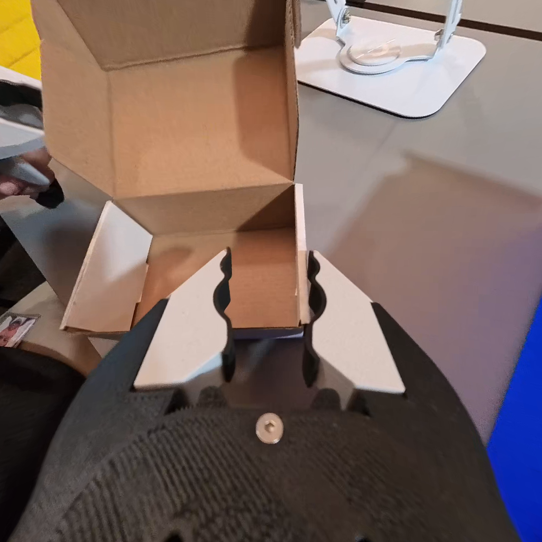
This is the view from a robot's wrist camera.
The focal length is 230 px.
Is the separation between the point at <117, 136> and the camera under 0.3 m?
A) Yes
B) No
A) Yes
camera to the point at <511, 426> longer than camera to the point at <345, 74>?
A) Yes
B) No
B) No
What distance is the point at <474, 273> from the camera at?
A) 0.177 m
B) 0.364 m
A) 0.177 m
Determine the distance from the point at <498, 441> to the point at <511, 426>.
0.013 m
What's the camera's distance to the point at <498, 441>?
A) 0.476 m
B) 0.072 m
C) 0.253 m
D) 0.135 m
D) 0.135 m
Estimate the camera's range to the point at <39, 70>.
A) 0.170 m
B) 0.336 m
B) 0.336 m
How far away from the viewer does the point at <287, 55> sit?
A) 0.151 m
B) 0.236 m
A) 0.151 m
